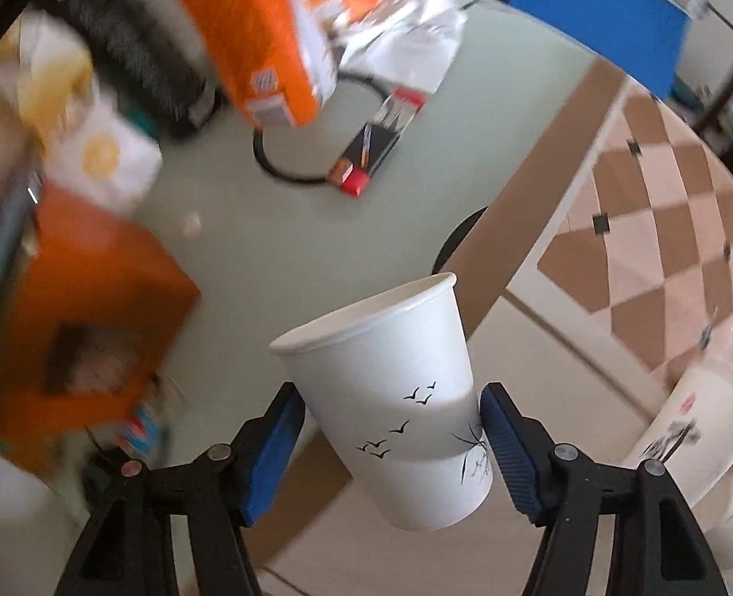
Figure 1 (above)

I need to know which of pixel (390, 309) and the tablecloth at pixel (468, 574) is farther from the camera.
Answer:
tablecloth at pixel (468, 574)
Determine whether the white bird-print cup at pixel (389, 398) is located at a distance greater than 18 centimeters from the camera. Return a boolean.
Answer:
false
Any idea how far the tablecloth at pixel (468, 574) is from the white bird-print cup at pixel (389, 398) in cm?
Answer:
16.9
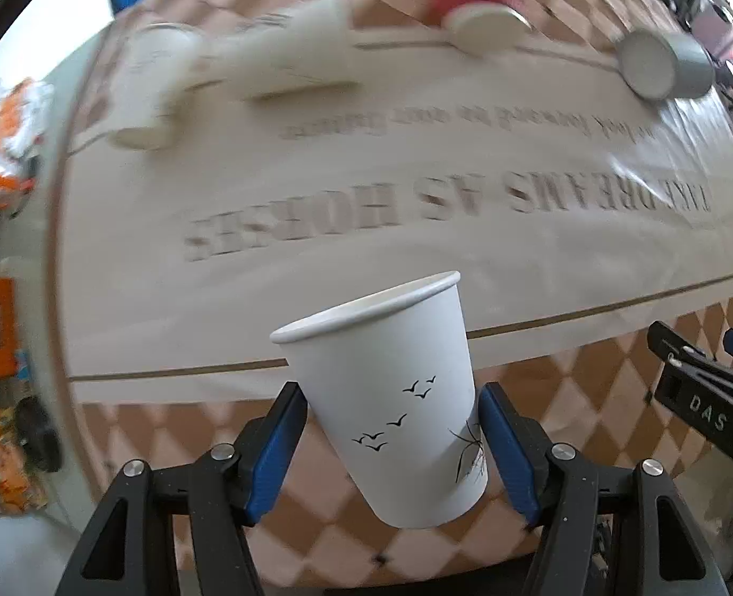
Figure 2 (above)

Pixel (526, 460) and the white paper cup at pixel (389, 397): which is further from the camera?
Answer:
white paper cup at pixel (389, 397)
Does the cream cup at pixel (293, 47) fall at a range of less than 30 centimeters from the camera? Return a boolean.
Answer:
true
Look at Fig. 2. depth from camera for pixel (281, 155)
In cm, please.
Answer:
21.1
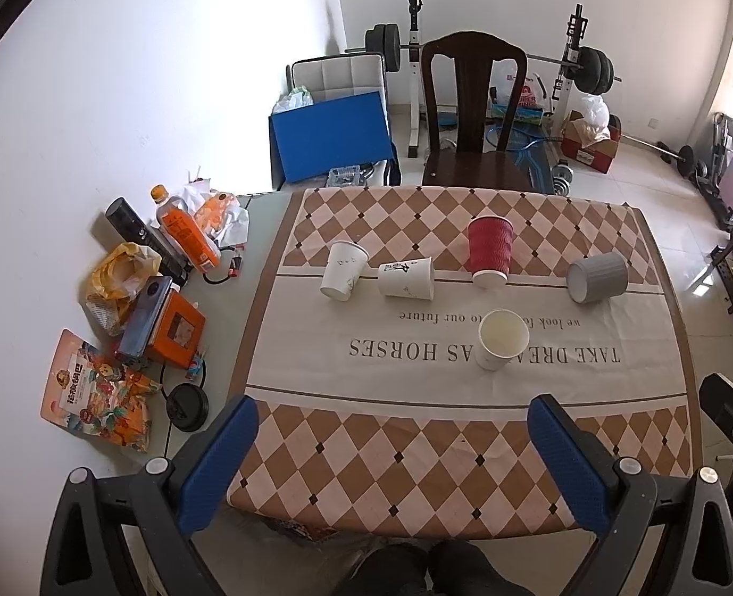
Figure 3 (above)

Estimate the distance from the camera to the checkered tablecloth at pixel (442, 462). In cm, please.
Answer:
43.2
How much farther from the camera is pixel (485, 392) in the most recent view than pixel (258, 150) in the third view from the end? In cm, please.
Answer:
27.2
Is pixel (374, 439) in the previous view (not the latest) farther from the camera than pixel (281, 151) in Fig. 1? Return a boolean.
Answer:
false
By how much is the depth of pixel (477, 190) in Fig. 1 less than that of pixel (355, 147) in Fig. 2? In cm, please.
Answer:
2.8
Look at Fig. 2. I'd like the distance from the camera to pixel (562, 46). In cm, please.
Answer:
20.5
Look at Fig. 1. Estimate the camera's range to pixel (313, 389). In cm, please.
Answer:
9.5
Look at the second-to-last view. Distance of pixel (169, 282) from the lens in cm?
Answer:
21.3
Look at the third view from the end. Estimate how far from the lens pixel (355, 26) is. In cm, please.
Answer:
19.4
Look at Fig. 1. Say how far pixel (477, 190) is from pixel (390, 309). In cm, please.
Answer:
13.3
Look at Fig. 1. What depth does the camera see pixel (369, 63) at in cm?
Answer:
20.3
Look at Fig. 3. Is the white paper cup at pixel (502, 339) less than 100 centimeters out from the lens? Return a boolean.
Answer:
true
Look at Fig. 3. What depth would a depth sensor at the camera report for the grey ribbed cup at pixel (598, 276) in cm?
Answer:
46.5
